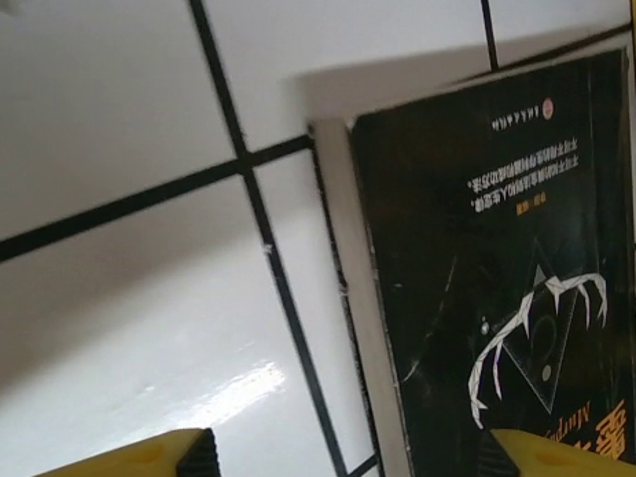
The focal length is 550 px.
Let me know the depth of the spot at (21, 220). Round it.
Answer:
11 cm
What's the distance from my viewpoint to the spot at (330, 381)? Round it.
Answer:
15 cm
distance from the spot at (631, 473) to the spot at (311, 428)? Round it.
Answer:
10 cm
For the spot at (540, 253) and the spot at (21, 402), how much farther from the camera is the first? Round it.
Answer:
7 cm
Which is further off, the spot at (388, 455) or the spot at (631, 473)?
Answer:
the spot at (388, 455)
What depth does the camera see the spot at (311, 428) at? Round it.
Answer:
15 cm
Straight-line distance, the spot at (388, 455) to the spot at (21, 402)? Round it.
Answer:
10 cm
